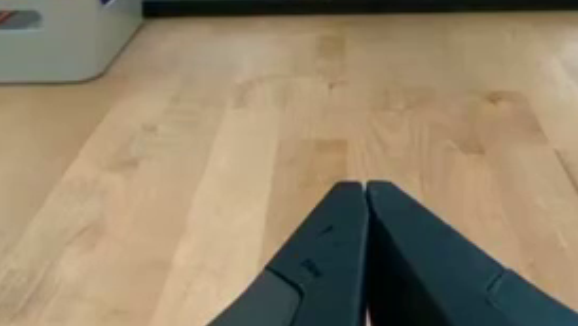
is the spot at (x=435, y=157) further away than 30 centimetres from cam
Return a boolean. true
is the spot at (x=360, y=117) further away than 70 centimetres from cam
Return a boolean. false
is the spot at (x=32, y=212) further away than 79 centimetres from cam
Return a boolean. false
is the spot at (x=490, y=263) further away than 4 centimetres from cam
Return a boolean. true
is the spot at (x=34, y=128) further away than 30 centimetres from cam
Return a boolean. true
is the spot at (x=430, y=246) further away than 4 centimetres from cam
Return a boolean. true
